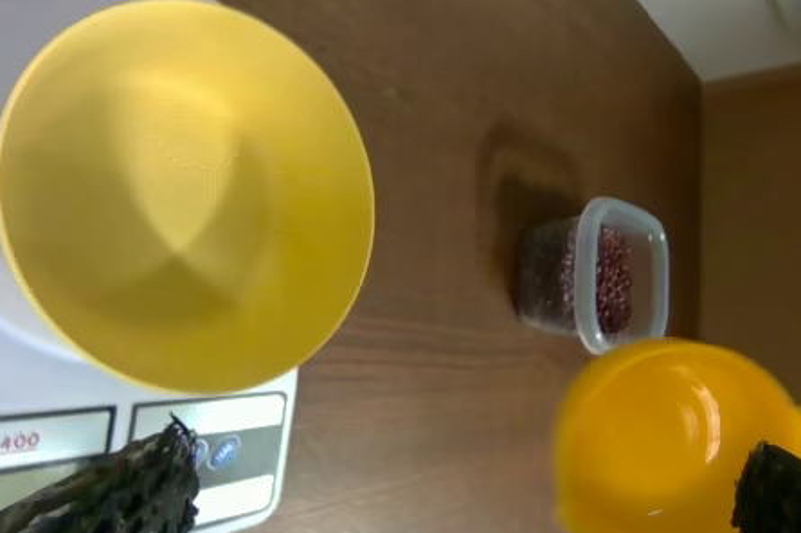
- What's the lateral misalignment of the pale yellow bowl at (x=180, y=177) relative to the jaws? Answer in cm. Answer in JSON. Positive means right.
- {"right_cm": -10.7}
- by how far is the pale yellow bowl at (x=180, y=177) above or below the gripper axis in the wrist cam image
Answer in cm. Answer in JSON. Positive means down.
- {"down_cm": -0.8}
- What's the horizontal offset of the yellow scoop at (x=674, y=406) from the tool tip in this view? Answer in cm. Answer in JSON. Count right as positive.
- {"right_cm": 5.7}
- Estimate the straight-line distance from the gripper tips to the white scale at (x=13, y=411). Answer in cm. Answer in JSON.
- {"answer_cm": 17.5}
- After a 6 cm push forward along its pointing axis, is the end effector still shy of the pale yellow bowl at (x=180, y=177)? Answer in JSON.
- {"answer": true}
